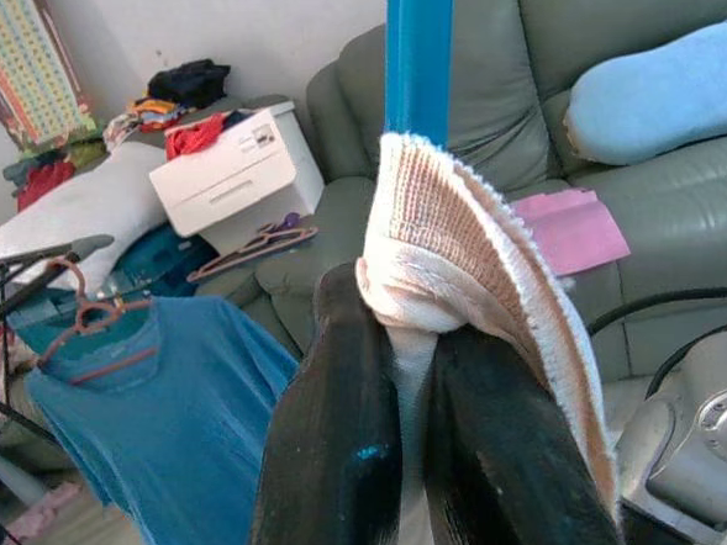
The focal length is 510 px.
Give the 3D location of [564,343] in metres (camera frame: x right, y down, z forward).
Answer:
(0.028, 0.010, 0.068)

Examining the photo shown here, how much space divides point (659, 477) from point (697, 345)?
0.073 m

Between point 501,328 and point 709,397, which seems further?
point 709,397

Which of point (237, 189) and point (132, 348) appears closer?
point (132, 348)

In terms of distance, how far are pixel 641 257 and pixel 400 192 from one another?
1012mm

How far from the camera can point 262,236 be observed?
46.93 inches

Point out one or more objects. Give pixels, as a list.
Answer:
- blue shirt [163,423]

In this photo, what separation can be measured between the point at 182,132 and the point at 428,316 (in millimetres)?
1244

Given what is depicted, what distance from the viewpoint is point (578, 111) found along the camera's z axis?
116.2 cm

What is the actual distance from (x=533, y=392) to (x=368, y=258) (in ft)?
0.092

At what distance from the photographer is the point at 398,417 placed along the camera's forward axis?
2.36 inches

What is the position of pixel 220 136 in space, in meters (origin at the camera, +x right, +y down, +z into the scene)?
(-0.331, -0.315, 1.130)

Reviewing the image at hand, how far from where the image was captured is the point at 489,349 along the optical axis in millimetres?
65

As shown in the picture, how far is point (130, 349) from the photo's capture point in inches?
30.77

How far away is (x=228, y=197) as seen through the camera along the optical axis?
1157mm

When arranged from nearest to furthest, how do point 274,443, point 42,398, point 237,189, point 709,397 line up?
point 274,443
point 709,397
point 42,398
point 237,189

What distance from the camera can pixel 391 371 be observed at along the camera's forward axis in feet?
0.218

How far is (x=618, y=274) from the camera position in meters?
0.950
